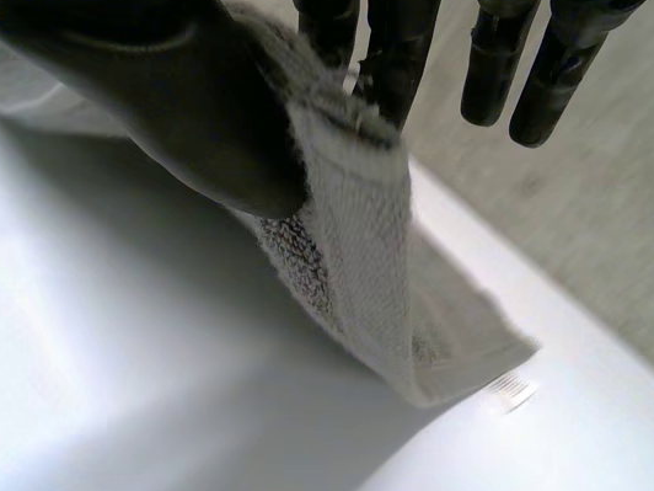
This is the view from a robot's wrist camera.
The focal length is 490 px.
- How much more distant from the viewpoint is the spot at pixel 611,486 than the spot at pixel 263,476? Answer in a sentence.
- The depth of the spot at pixel 611,486 minus the depth of the spot at pixel 263,476 comes out to 3.8 in.
